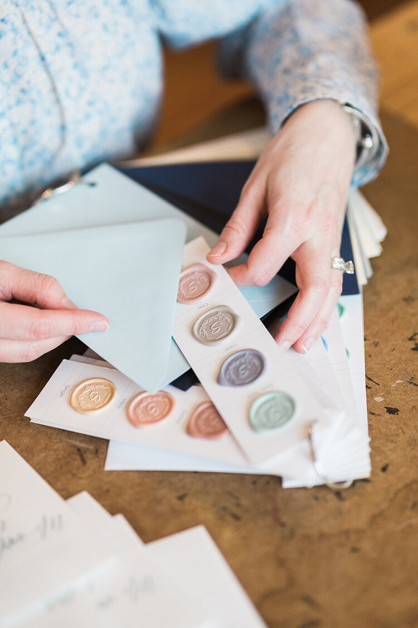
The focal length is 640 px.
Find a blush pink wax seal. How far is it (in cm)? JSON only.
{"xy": [150, 408], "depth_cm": 30.7}
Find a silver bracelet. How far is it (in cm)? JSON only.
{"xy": [363, 135], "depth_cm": 43.9}
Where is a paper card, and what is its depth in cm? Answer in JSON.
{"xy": [156, 432], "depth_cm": 29.7}
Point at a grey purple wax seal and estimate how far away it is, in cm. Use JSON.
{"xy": [241, 368], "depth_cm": 30.4}
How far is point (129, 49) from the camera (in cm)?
45.7
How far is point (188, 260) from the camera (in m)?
0.358
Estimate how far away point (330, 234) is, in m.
0.358
